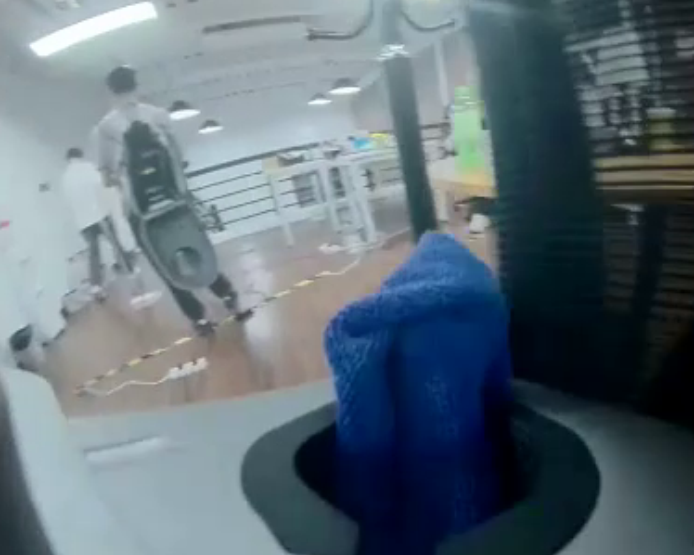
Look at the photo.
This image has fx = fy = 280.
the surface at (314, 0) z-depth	2.61 metres
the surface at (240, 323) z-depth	1.77 metres
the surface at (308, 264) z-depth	2.35 metres
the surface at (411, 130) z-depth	0.38 metres
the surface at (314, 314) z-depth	1.67 metres
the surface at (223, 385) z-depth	1.31 metres
